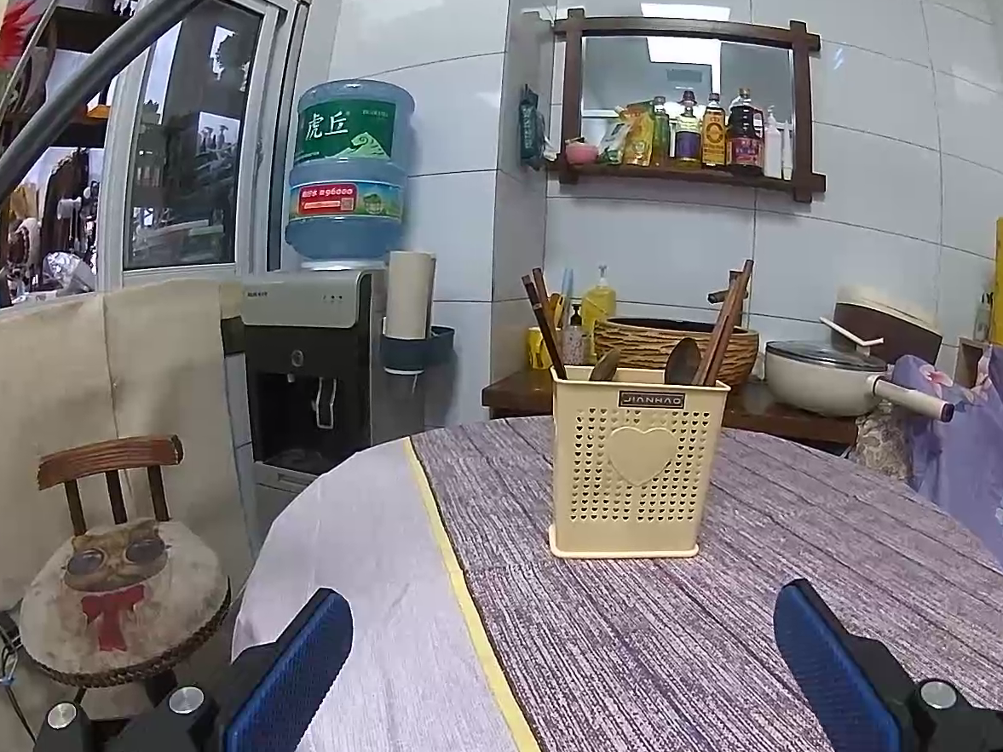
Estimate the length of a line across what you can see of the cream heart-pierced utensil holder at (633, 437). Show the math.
True span ≈ 13.1 cm
Edge pixels: (554, 461), (711, 465)
Span in pixels = √((711 − 554)² + (465 − 461)²) = 157 px
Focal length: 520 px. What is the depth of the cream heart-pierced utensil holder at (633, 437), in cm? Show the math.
Distance from the camera = focal length × true span / span in pixels = 520 × 13.1 / 157 = 43.4 cm
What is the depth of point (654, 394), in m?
0.399
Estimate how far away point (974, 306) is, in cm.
116.9
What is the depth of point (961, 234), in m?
1.121
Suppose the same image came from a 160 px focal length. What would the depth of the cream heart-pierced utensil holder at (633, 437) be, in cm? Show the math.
Distance from the camera = focal length × true span / span in pixels = 160 × 13.1 / 157 = 13.4 cm
